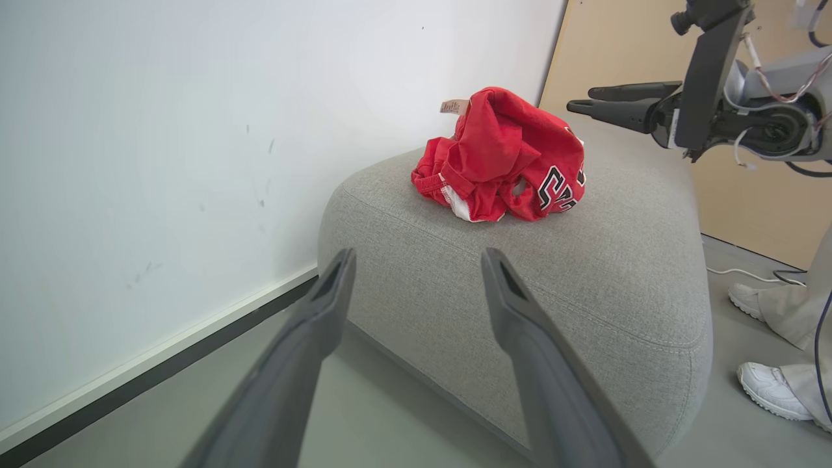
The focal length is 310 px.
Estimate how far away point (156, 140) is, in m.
0.376
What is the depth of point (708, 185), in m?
1.207
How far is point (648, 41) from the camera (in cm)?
102.7
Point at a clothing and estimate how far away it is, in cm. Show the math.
Position in the image: (504, 169)
Edges: (477, 221), (537, 108)
Apparent span = √((537 - 477)² + (221 - 108)²) = 128 px
Real span ≈ 14.4 cm
Depth = focal length × real span / apparent span = 310 × 14.4 / 128 = 34.9 cm
